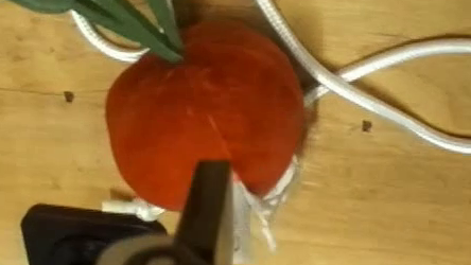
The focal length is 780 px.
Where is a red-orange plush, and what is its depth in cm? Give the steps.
Pixel: (210, 107)
Edges: (109, 130), (302, 95)
Apparent size = sqrt((302 - 109)^2 + (130 - 95)^2) = 196 px
Physical size: about 7.4 cm
Depth = focal length * physical size / apparent size = 780 * 7.4 / 196 = 29.4 cm
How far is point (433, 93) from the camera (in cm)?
33.5
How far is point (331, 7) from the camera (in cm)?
32.1
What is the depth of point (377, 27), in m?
0.322
